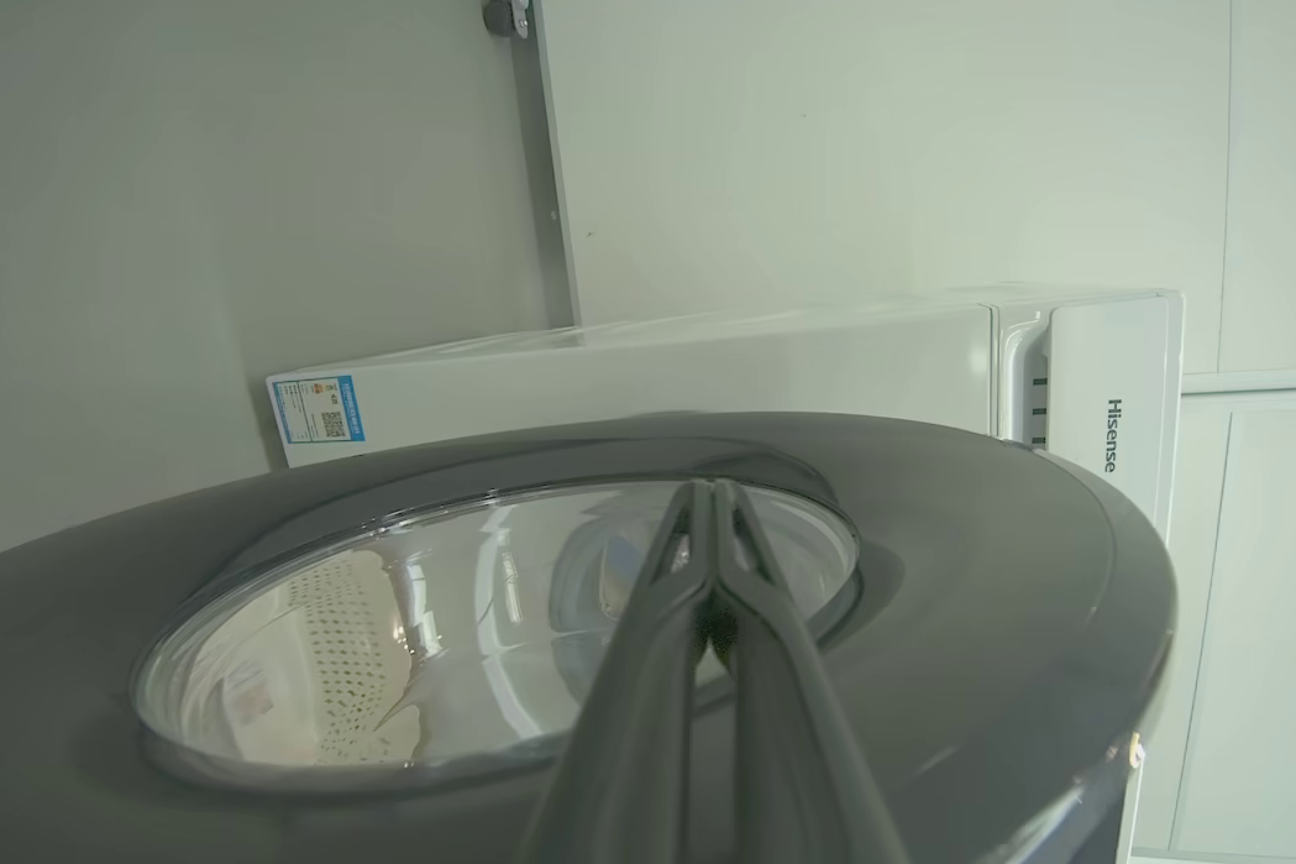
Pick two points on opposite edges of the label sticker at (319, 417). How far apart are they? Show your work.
Real size ≈ 6.3 cm
Edges: (316, 379), (322, 442)
Apparent size = sqrt((322 - 316)^2 + (442 - 379)^2) = 63 px
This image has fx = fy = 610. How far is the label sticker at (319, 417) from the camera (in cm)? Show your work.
Distance = focal length * real size / apparent size = 610 * 6.3 / 63 = 61.0 cm
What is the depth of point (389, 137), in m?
0.820
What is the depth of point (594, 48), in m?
1.027
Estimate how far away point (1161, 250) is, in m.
0.864
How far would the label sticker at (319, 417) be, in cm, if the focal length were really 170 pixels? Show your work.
Distance = focal length * real size / apparent size = 170 * 6.3 / 63 = 17.0 cm
